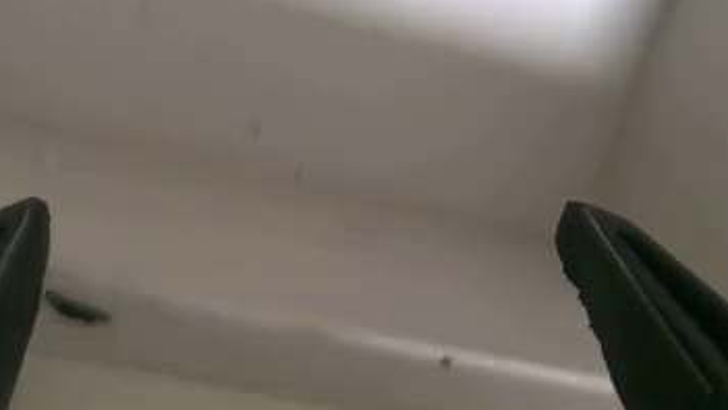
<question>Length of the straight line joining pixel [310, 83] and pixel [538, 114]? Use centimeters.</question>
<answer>9.6</answer>
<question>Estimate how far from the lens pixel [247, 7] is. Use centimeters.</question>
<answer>25.9</answer>
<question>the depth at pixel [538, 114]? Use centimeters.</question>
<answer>29.7</answer>
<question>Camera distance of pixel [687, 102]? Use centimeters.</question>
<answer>25.3</answer>
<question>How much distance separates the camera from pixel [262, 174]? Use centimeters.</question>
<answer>27.3</answer>
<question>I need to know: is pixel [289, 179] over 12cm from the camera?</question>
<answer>yes</answer>
